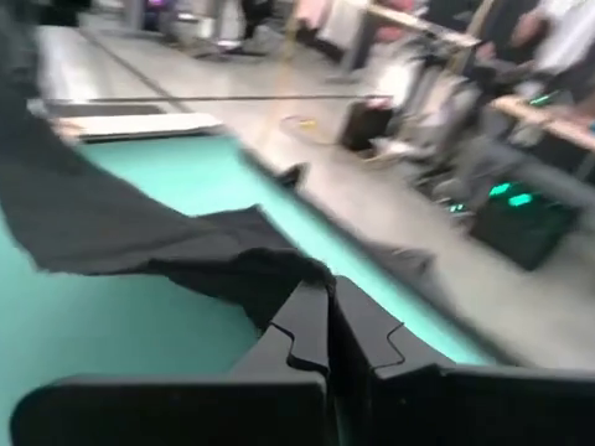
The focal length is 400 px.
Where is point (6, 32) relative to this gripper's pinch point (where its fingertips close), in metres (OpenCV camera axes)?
(-0.232, -0.166, 0.188)

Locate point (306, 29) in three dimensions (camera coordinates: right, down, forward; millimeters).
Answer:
(99, -2185, 4483)

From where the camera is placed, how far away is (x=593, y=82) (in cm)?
281.9

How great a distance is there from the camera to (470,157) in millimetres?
3012

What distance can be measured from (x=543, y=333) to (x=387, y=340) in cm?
235.9

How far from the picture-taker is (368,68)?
4.129 metres

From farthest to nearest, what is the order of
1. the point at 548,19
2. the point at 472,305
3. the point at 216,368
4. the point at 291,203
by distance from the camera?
the point at 548,19
the point at 472,305
the point at 291,203
the point at 216,368

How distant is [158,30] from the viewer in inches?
167.93

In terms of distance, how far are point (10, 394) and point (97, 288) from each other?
5.34 inches

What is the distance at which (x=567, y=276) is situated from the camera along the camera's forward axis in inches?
102.60

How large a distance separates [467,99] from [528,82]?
41.2 cm

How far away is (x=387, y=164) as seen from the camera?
341.3 cm

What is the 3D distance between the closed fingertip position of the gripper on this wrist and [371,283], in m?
0.490

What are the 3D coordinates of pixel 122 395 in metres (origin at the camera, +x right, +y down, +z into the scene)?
(-0.015, 0.014, 0.032)

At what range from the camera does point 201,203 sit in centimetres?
63.0

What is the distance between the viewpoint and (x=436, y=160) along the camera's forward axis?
3403mm

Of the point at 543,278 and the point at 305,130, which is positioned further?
the point at 305,130

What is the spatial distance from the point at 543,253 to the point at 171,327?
2602mm

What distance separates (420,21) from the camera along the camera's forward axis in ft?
10.790

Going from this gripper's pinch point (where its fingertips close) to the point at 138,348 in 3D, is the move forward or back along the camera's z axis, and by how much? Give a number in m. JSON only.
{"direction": "forward", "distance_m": 0.271}

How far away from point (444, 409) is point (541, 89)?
3.405 m

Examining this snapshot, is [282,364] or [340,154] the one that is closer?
[282,364]

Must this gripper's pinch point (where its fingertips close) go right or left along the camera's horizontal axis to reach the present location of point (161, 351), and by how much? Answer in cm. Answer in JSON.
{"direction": "left", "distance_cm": 14.0}

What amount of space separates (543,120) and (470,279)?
3.610 feet

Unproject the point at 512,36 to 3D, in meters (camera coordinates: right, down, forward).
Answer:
(1.575, -1.370, 2.972)

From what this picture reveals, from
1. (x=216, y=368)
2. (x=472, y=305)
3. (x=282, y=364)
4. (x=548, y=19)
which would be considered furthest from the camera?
(x=548, y=19)
